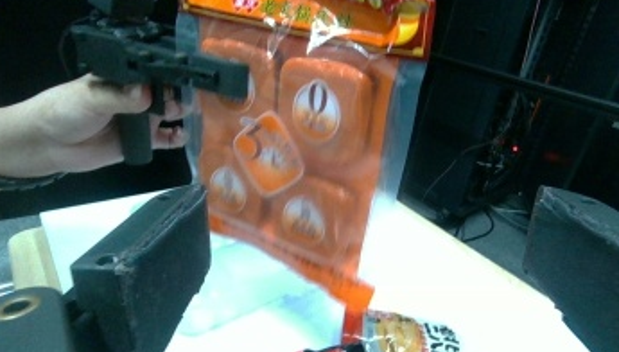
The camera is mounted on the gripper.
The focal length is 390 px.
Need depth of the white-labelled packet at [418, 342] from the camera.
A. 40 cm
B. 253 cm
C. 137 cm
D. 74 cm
A.

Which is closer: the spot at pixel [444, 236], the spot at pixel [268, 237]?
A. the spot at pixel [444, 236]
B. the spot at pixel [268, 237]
B.

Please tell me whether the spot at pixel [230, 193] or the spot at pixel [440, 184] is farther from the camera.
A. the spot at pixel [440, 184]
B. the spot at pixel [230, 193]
A.

